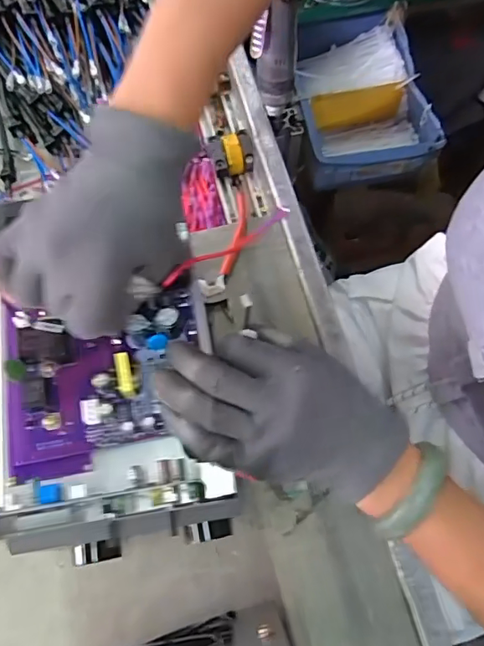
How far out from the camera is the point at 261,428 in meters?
0.305

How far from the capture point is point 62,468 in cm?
32.3

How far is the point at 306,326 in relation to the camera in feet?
1.617

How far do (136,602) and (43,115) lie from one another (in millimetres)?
587

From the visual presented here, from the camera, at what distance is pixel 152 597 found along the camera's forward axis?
0.420m

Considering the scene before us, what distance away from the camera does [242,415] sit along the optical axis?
305 mm

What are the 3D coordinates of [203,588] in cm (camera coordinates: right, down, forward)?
(-3.2, 21.8, 42.2)

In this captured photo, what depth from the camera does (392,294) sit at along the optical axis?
0.581 metres

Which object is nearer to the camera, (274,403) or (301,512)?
(274,403)

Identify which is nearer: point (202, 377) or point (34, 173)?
point (202, 377)

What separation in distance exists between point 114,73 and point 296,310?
1.503 feet

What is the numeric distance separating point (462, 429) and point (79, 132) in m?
0.572

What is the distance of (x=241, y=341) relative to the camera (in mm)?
323

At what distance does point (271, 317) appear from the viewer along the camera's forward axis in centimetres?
49.8

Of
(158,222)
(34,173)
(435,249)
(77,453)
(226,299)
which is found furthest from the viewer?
(34,173)

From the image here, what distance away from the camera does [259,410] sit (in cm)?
30.4

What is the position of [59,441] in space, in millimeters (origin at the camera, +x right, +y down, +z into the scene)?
(-117, 75, 322)

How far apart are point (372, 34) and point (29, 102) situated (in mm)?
481

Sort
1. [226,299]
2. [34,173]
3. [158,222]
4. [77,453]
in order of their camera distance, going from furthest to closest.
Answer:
1. [34,173]
2. [226,299]
3. [77,453]
4. [158,222]

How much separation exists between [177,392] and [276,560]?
0.686 ft

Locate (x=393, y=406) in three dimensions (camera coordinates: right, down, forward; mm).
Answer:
(158, 87, 537)

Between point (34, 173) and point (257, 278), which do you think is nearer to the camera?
point (257, 278)

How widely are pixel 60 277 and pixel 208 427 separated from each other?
0.122m
